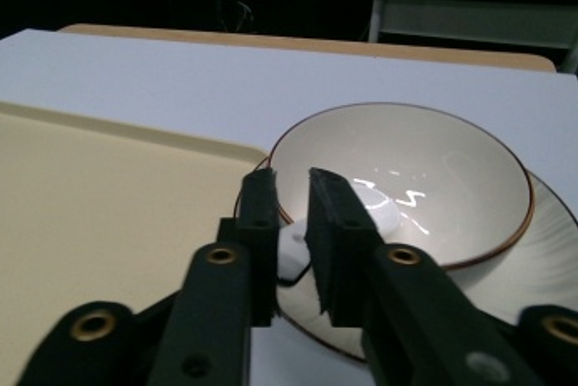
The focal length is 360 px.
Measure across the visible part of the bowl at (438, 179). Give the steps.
Real size ≈ 11.3 cm
Edge pixels: (277, 140), (530, 215)
Size in the image = √((530 - 277)² + (215 - 140)²) = 264 px
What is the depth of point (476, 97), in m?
0.347
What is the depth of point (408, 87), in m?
0.370
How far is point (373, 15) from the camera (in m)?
1.536
